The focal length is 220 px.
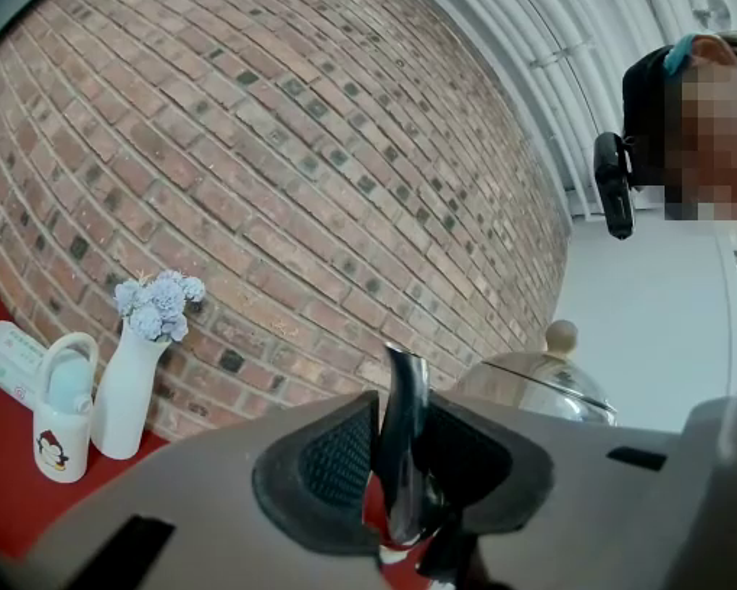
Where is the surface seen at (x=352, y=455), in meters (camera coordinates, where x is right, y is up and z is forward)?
(-0.008, -0.068, 0.081)

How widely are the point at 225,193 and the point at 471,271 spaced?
0.676m

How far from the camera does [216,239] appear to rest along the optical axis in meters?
0.352

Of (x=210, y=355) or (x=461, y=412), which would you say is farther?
(x=210, y=355)

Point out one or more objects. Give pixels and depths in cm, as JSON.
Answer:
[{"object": "thin shiny spout", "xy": [401, 418], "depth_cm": 9.3}]

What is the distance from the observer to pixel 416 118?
0.505m

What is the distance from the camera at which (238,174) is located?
35.1 cm

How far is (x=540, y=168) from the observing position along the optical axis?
889 mm

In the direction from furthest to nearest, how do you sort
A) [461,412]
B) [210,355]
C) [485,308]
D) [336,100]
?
[485,308] → [336,100] → [210,355] → [461,412]

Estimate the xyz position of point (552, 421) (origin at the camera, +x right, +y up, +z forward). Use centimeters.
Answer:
(6.9, -5.0, 6.0)

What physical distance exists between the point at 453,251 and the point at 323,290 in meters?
0.397

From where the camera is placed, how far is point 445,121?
553 millimetres

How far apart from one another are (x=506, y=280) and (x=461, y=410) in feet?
2.764

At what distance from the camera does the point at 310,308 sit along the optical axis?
1.446ft

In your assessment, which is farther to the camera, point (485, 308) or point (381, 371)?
point (485, 308)

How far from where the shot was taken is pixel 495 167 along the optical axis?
68.3cm

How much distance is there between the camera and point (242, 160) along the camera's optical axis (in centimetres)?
35.0

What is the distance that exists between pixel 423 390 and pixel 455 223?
0.615 metres
